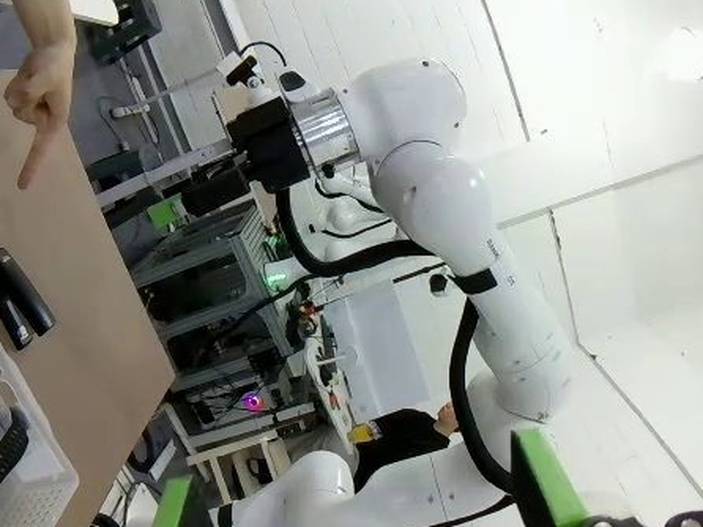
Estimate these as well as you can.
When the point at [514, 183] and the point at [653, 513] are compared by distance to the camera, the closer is the point at [653, 513].
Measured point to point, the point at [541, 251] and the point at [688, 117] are 5.6 feet apart.
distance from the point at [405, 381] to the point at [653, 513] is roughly 5.6 feet
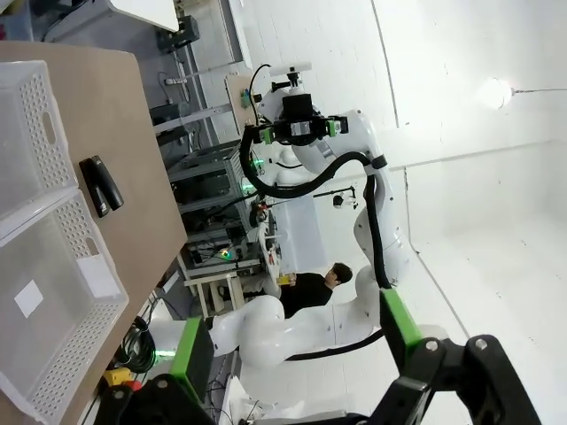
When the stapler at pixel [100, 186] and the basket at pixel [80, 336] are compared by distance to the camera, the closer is the basket.
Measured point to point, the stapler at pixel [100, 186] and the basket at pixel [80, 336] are 0.9 feet apart.
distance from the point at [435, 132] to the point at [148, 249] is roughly 13.8 feet
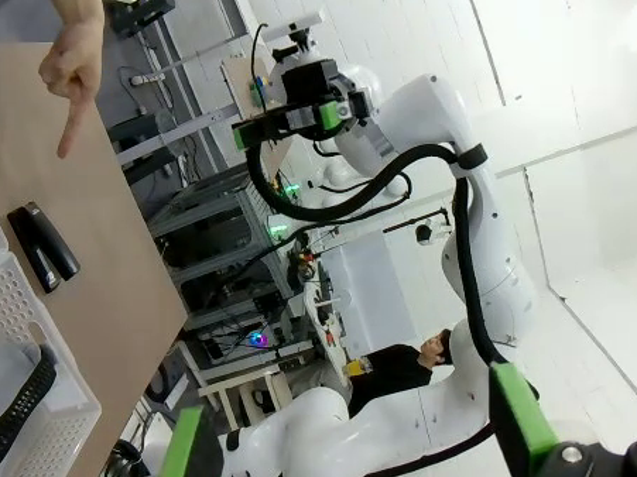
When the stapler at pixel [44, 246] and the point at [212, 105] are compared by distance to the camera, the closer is the stapler at pixel [44, 246].
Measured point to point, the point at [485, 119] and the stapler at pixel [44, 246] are 13.2 feet apart.
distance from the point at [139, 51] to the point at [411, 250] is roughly 8.6 feet
